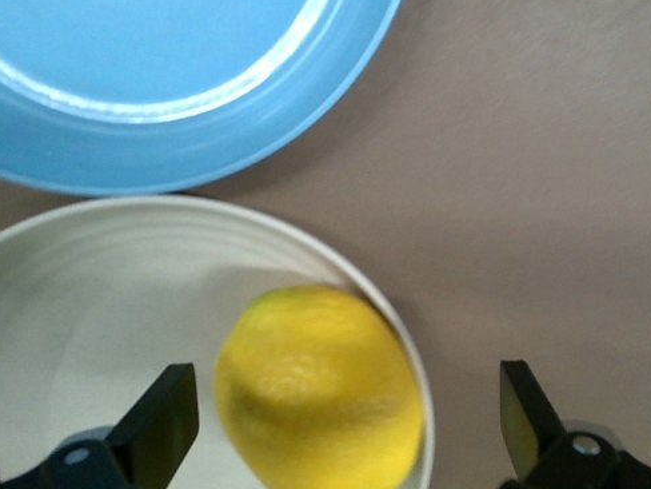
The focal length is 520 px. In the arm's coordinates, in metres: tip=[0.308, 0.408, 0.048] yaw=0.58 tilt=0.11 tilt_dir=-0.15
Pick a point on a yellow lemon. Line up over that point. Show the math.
Yellow lemon: at (319, 400)
Going straight down, the gripper lands at: (348, 351)
Offset right in the picture ≈ -0.010 m
Offset up in the picture ≈ -0.013 m
Picture right, in the arm's axes = (cos(yaw), sin(yaw)) = (cos(0.58), sin(0.58)) = (0.836, 0.548)
Picture up, in the arm's axes = (-sin(yaw), cos(yaw)) = (-0.548, 0.836)
Move = offset right * picture right + offset up * picture up = -0.010 * (0.836, 0.548) + (-0.013) * (-0.548, 0.836) = (-0.001, -0.016) m
New position = tip + move = (0.308, 0.408) + (-0.001, -0.016) = (0.307, 0.392) m
Distance to move = sqrt((-0.001)^2 + (-0.016)^2) = 0.016 m
Lined up before the move (within 0.02 m)? 0.016 < 0.02, so yes
